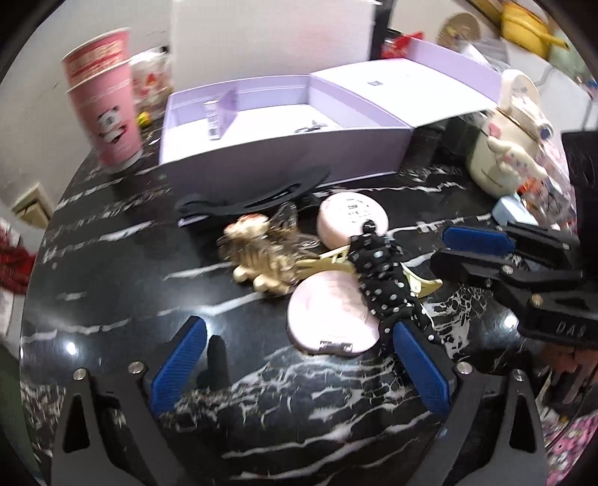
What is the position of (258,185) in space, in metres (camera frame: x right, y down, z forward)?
(-0.031, -0.051, 0.169)

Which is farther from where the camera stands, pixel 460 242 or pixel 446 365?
pixel 460 242

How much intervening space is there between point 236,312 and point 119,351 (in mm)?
86

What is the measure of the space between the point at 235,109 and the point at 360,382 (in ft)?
1.104

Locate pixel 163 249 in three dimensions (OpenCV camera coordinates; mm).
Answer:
(-100, -3, 149)

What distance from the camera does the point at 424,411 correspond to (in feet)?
0.316

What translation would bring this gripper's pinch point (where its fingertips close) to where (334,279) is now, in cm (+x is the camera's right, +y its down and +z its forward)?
(2.1, -1.9, 0.0)

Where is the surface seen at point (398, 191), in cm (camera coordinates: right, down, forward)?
(10.0, -6.1, 20.7)

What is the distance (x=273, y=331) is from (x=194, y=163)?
0.114m

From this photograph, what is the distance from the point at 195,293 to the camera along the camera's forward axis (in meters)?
0.132

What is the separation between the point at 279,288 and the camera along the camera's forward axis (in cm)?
12.6

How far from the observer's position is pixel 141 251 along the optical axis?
146 mm

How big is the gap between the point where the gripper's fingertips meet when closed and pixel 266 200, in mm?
80

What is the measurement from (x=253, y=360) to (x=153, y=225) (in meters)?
0.134

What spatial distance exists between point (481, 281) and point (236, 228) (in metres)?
0.133

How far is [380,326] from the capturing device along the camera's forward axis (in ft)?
0.368

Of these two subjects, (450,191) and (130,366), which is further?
(450,191)

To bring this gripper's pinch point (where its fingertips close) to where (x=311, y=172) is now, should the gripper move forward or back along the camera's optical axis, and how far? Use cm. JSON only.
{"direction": "forward", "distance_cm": 2.9}

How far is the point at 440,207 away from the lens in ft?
0.660

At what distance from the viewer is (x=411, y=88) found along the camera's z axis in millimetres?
218

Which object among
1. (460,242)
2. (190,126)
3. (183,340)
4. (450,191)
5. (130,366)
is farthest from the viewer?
(190,126)

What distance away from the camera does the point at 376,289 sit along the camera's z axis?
0.111m

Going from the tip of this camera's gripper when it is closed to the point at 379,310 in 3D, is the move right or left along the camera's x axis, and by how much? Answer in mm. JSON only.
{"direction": "right", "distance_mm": 43}

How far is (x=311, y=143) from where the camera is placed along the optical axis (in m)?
0.156

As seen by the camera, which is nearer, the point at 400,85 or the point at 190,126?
the point at 400,85

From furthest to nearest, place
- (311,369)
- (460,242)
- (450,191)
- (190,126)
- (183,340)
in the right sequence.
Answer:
(190,126) → (450,191) → (460,242) → (311,369) → (183,340)

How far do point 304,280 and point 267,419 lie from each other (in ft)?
0.264
